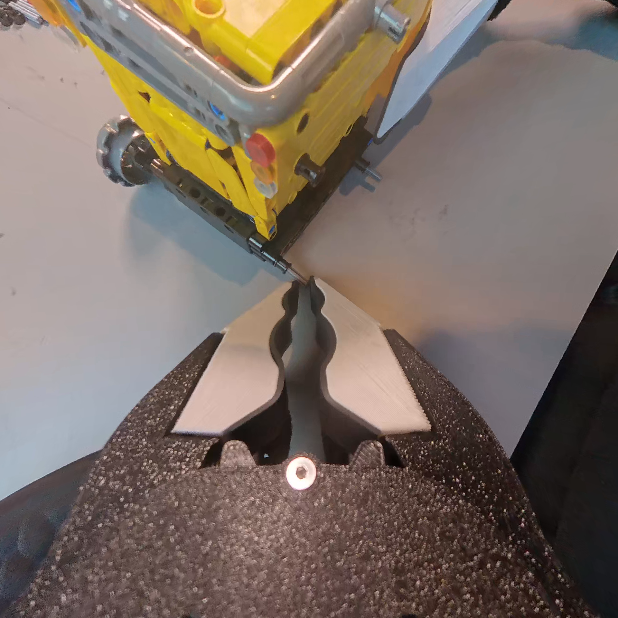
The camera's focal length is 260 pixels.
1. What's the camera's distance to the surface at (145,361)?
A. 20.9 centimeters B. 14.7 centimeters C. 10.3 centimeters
B
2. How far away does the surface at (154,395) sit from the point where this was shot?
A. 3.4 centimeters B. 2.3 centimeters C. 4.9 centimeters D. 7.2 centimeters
D
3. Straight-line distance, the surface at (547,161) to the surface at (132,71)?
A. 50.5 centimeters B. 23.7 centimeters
B
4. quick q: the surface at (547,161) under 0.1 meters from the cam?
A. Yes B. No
B
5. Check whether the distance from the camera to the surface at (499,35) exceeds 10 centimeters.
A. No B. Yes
B
